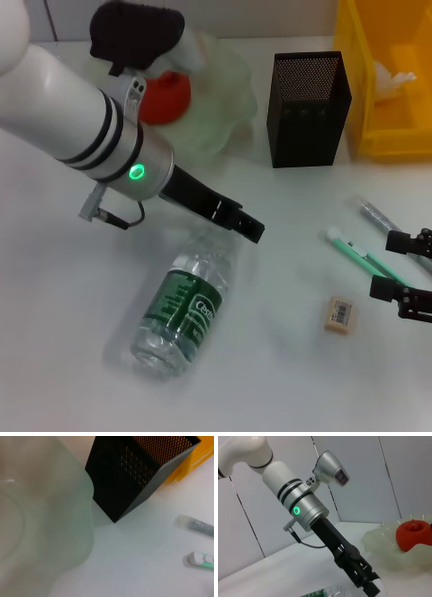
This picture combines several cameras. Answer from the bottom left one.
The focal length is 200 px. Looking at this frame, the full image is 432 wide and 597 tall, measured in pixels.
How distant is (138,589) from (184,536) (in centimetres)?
10.8

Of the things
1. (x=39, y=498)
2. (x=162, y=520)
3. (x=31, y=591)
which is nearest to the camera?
(x=31, y=591)

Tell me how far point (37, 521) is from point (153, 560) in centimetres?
14.4

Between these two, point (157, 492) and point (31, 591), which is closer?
point (31, 591)

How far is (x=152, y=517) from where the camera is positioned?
0.923ft

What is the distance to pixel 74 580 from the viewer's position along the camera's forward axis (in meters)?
0.209

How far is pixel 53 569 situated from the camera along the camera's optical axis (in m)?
0.206

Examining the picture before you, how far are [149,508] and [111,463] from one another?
110 millimetres

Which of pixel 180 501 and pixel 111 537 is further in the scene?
pixel 180 501

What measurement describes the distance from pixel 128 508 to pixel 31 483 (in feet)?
0.382

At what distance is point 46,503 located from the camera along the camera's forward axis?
234 mm

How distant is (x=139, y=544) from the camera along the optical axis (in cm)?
25.4

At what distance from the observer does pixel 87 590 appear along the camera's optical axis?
0.683 feet

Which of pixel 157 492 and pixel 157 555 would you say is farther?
pixel 157 492

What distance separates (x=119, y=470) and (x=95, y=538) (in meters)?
0.084

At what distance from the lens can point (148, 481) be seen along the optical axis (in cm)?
18.3

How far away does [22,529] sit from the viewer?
0.215 meters

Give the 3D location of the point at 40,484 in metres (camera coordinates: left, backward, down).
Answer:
(0.074, -0.237, -0.038)

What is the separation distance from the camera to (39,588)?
19.6cm

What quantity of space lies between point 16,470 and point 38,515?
0.061 metres

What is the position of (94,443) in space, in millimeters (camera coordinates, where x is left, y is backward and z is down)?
(10, -206, -74)

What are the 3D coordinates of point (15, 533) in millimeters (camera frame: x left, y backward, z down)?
(92, -211, 17)

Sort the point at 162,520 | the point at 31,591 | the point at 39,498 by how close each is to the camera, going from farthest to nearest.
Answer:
the point at 162,520
the point at 39,498
the point at 31,591
